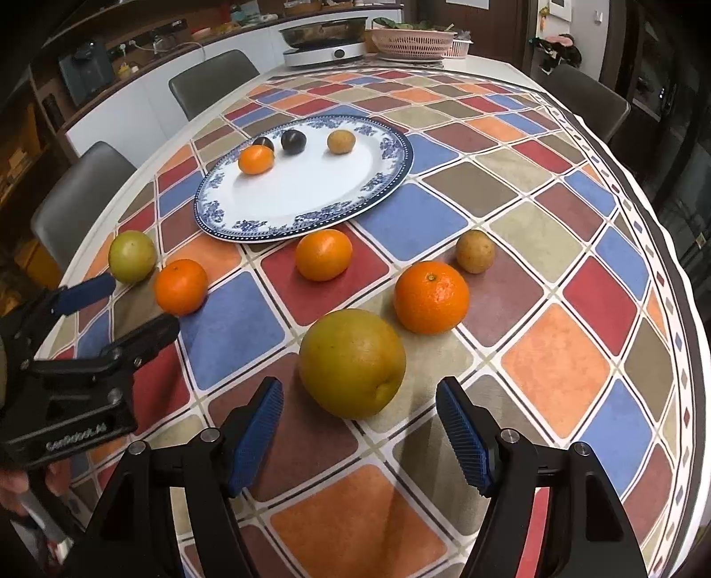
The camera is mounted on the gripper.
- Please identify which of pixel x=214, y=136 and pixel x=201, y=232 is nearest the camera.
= pixel x=201, y=232
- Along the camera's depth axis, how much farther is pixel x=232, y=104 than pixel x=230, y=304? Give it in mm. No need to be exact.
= 264
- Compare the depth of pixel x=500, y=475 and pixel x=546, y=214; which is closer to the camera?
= pixel x=500, y=475
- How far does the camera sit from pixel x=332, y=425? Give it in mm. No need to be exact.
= 130
